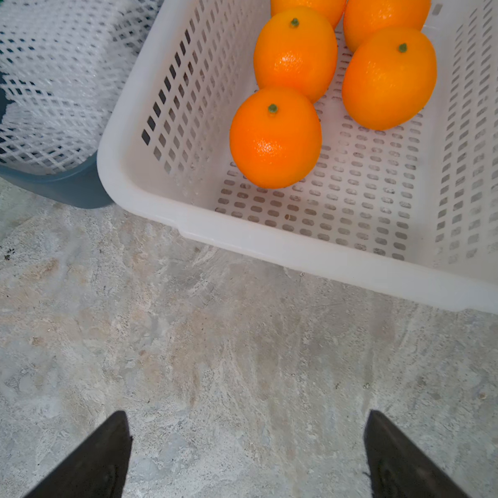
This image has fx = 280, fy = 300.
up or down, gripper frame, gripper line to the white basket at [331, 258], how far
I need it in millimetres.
Jog 27 millimetres up.

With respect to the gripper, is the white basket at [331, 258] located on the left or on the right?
The white basket at [331, 258]? right.

